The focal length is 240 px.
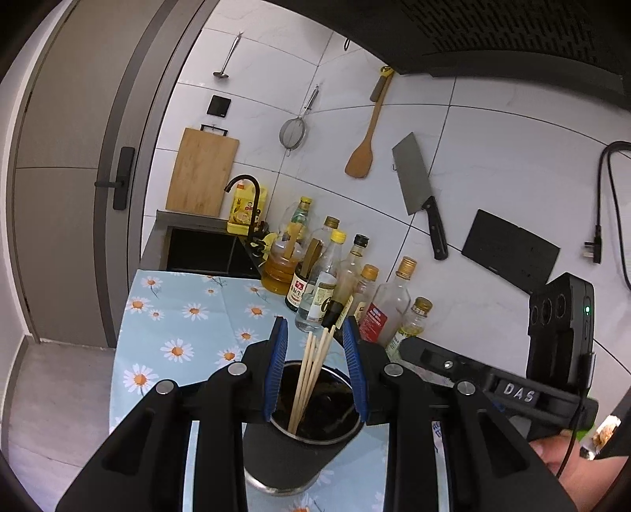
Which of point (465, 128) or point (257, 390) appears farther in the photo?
point (465, 128)

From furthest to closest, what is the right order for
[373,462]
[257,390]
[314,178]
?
1. [314,178]
2. [373,462]
3. [257,390]

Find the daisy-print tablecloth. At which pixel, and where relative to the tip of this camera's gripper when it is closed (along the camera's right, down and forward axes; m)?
(178,327), offset (-0.281, 0.094, 0.291)

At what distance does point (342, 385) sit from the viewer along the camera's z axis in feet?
0.77

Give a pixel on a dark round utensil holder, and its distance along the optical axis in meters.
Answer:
[288,461], 0.165 meters

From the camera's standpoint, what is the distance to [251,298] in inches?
24.59

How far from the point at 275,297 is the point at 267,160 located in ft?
2.27

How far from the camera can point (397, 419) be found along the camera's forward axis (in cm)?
5.6

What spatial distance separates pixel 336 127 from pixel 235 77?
53.6 cm

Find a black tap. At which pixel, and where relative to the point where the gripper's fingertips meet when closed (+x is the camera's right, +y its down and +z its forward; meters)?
[255, 206], offset (-0.255, -0.270, 0.830)

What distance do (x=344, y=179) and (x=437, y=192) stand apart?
1.046 ft

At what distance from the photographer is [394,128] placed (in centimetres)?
53.1

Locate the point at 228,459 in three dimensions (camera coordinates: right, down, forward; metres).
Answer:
(-0.022, 0.047, 0.041)

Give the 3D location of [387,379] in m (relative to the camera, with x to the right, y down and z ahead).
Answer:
(0.024, 0.039, 0.074)

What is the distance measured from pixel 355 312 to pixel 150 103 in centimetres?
110.9

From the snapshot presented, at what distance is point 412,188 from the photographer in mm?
477

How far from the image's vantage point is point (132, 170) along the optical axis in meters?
0.76

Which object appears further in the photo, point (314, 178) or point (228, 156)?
point (228, 156)

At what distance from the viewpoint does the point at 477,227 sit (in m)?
0.36

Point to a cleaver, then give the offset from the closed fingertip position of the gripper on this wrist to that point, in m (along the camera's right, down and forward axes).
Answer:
(418, 193), offset (0.211, -0.181, 0.333)

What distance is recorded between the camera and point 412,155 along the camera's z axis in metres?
0.47
